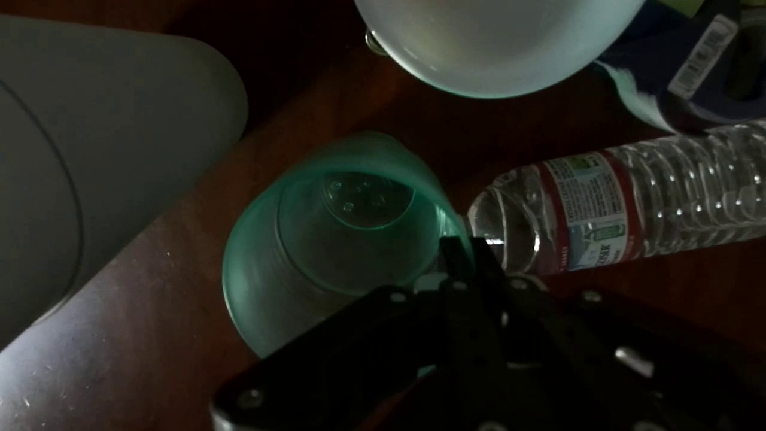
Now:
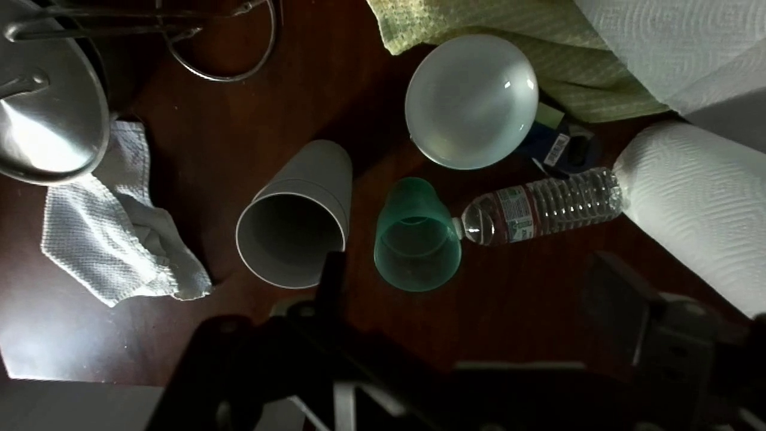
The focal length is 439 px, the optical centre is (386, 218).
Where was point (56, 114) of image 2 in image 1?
out of view
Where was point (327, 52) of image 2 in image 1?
out of view
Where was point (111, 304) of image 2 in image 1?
out of view
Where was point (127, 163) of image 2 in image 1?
out of view
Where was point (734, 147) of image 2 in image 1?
out of view
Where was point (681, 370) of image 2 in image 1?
on the gripper
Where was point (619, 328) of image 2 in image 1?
on the gripper
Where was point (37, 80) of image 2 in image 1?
out of view
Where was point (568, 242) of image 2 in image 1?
[667, 272]
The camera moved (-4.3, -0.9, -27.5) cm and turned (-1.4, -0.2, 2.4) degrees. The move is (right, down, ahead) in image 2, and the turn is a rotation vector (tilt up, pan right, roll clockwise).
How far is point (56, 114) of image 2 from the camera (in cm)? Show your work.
Same point in image 1: out of view, so can't triangulate
Depth by eye ≈ 42.1 cm
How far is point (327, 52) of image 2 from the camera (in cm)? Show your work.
Same point in image 1: out of view, so can't triangulate
Depth by eye ≈ 48.7 cm
